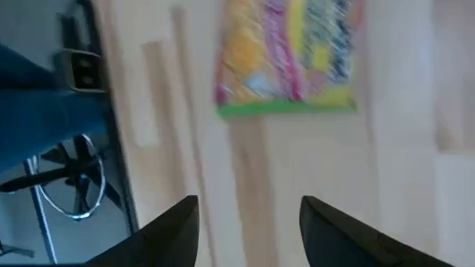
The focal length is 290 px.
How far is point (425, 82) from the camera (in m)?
0.22
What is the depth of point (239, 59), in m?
0.24
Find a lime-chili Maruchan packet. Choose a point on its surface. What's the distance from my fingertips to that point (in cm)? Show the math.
Where the fingertips would meet: at (252, 208), depth ≈ 10.9 cm
Lime-chili Maruchan packet: at (287, 57), depth ≈ 22.1 cm
Forward = object depth − fingertip depth = 22.1 − 10.9 = 11.2 cm
Right of the fingertips ≈ 3.8 cm
Down from the fingertips ≈ -9.8 cm
Straight-line distance = √(forward² + right² + down²) = √(11.2² + 3.8² + (-9.8)²) = 15.4 cm
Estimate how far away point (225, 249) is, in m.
0.33
